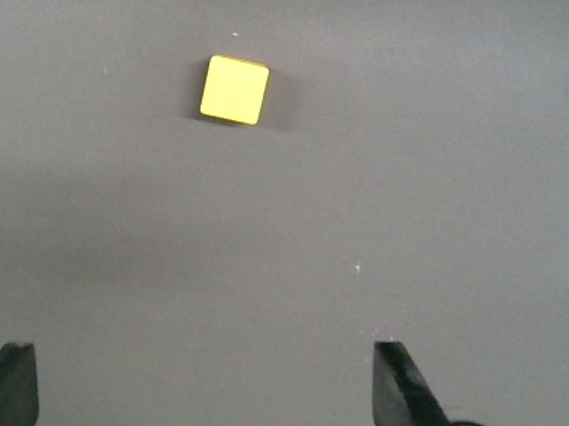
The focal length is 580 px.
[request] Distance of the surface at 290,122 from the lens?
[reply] 542 mm
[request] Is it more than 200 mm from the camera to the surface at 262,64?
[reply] yes
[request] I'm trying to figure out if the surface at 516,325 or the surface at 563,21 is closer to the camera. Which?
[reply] the surface at 563,21
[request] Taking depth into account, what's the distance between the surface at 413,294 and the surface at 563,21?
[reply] 295 mm
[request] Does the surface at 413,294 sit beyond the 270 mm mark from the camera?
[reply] yes
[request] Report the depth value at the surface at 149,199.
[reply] 552 mm
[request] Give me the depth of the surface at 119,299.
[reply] 579 mm
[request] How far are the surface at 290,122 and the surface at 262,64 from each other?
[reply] 61 mm
